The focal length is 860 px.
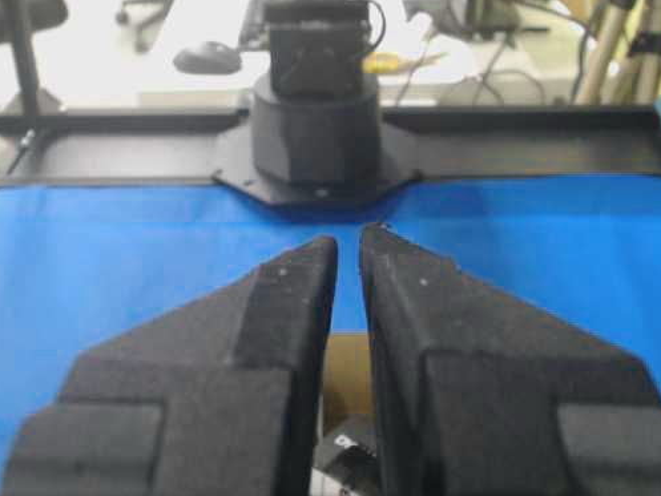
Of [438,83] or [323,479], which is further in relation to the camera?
[438,83]

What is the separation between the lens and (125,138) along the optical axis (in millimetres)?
927

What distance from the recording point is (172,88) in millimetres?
1114

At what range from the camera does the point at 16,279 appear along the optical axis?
0.690 meters

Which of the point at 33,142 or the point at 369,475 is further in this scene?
the point at 33,142

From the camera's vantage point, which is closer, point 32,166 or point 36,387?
point 36,387

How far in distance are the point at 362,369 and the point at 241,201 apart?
309 mm

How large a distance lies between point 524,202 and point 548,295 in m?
0.153

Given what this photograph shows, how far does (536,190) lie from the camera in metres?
0.818

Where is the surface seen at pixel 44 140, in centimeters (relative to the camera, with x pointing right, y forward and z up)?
(-31.0, 92.8, 11.7)

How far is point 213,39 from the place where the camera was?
125.1 cm

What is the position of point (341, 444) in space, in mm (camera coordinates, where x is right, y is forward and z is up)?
(6, 467, -106)

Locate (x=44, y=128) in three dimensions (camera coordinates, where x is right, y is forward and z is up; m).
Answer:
(-0.319, 0.954, 0.134)

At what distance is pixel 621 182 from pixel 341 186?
26.9cm

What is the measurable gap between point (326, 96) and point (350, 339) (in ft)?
1.053

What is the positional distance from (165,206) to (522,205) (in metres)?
0.326

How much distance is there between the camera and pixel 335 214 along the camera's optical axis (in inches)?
30.61

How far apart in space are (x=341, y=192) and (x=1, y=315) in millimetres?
316

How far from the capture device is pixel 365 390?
54.0cm

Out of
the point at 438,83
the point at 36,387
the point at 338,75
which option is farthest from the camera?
the point at 438,83

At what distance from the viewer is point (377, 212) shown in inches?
30.81

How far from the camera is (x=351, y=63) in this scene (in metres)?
0.767

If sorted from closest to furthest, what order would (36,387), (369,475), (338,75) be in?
(369,475) → (36,387) → (338,75)
